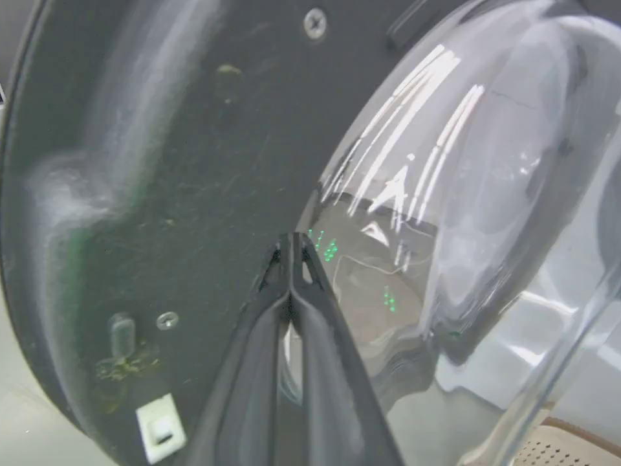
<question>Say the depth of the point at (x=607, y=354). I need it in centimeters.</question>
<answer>42</answer>
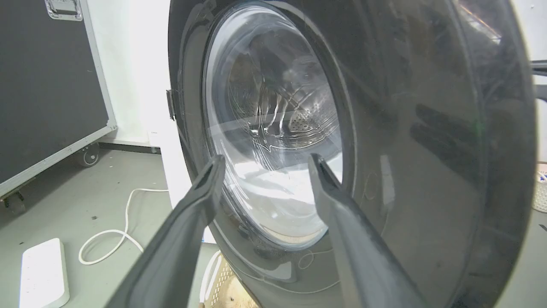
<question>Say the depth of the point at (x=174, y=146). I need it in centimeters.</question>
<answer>49</answer>
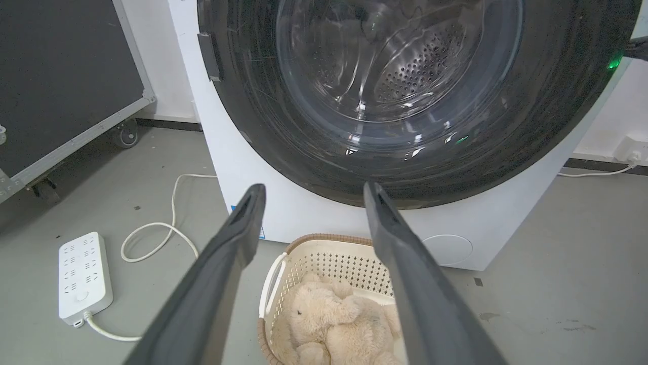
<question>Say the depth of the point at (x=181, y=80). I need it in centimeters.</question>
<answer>102</answer>
